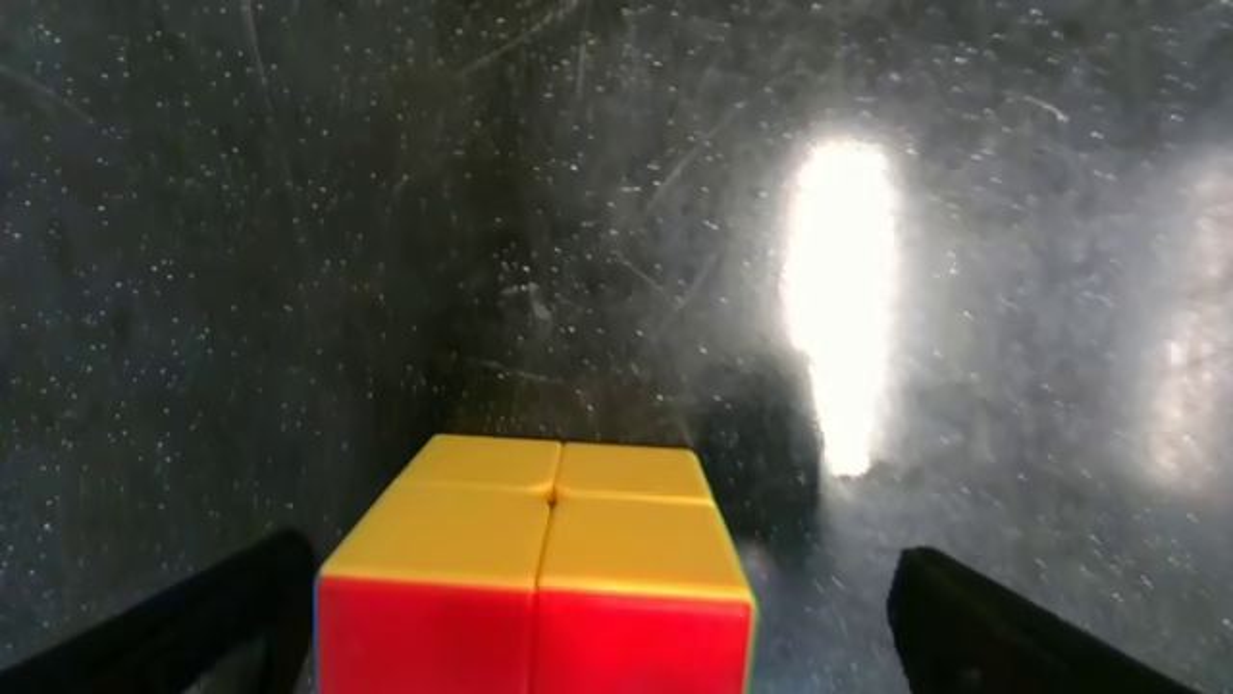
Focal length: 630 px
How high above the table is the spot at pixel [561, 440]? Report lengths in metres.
It's 0.000 metres up.
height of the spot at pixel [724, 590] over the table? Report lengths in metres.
Its height is 0.045 metres.
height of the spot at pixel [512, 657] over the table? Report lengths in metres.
It's 0.047 metres up.
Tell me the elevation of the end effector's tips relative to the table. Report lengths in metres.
The tips are 0.019 metres up.
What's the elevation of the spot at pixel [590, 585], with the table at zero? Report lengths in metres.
It's 0.046 metres up.
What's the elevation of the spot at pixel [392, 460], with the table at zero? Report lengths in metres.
It's 0.000 metres up.
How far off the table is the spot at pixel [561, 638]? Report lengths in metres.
Its height is 0.047 metres.
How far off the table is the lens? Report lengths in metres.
The camera is at 0.113 metres.
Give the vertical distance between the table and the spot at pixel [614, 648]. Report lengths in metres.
It's 0.047 metres up.
